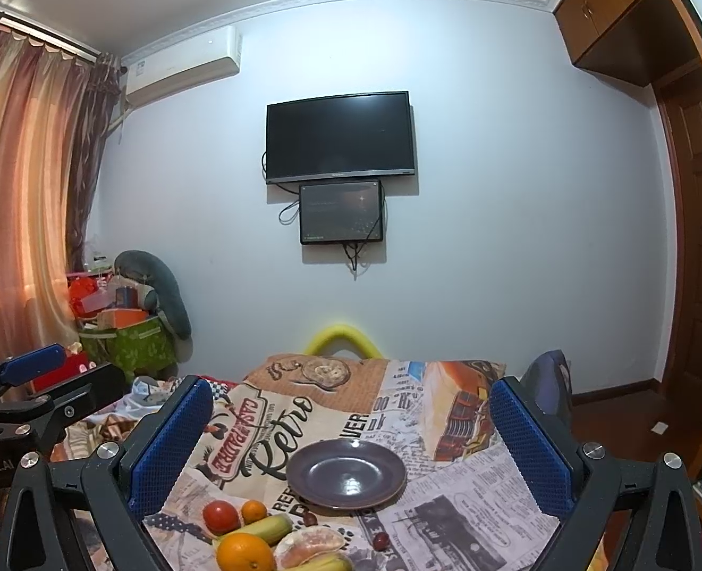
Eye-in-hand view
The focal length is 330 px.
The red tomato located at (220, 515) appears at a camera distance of 338 millimeters.
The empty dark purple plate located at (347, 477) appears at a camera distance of 480 millimeters.
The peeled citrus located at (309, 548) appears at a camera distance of 313 millimeters.
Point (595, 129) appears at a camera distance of 1353 millimeters.
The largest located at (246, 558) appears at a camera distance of 250 millimeters.
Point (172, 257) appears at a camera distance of 1727 millimeters.
